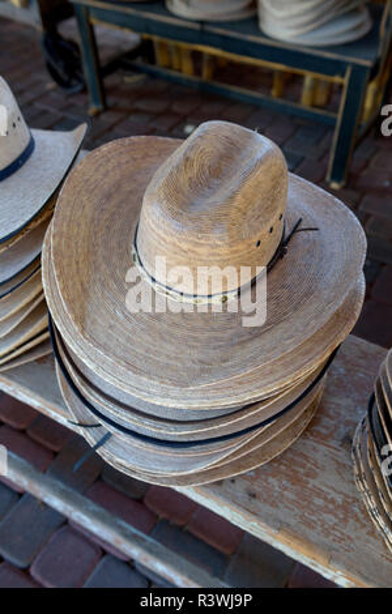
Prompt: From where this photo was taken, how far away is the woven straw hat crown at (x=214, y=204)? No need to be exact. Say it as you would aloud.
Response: ninety-one centimetres

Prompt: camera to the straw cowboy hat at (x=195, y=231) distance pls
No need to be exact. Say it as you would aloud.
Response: ninety centimetres

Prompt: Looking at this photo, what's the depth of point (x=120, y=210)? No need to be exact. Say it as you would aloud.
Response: one hundred five centimetres

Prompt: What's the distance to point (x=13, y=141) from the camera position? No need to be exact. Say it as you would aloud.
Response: one hundred twelve centimetres

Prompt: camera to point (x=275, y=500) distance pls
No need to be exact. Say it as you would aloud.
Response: one hundred six centimetres

